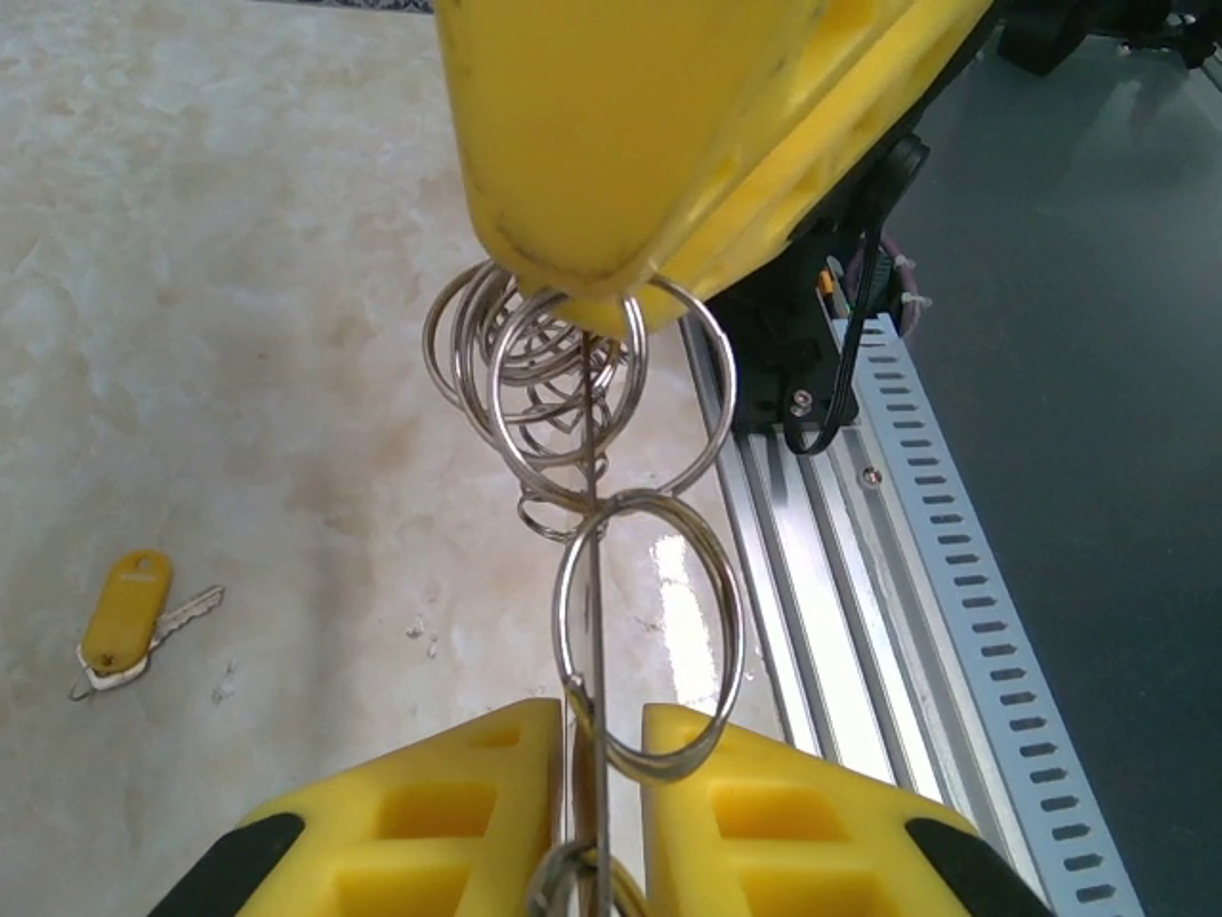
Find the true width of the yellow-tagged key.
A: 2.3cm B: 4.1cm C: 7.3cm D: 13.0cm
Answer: A: 2.3cm
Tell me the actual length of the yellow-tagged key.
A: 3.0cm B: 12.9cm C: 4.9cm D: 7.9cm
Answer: C: 4.9cm
